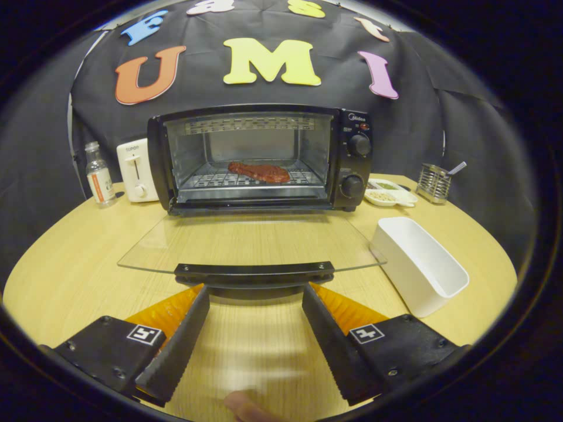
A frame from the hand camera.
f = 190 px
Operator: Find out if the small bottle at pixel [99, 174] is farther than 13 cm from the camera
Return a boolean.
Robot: true
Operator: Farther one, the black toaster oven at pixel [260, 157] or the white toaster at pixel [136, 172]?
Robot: the black toaster oven
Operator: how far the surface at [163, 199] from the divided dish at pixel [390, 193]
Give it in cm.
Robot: 48.2 cm
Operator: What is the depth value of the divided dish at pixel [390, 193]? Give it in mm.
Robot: 405 mm
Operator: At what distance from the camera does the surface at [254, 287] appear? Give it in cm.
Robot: 14.5 cm
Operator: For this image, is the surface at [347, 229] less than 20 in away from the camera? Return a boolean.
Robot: true
